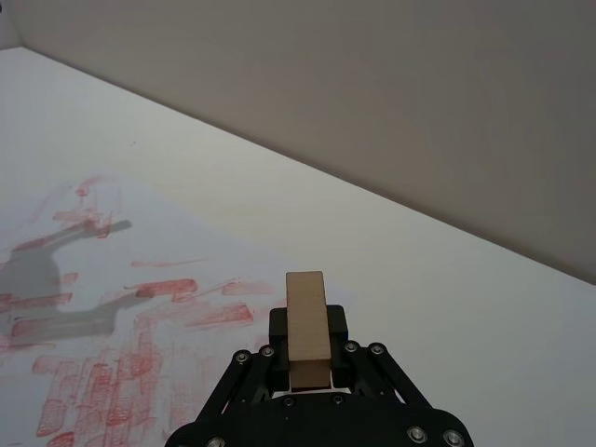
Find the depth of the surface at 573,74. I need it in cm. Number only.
23.9

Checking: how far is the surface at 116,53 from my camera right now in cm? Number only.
55.5

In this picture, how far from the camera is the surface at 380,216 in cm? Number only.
35.5

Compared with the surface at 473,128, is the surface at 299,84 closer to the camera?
nope

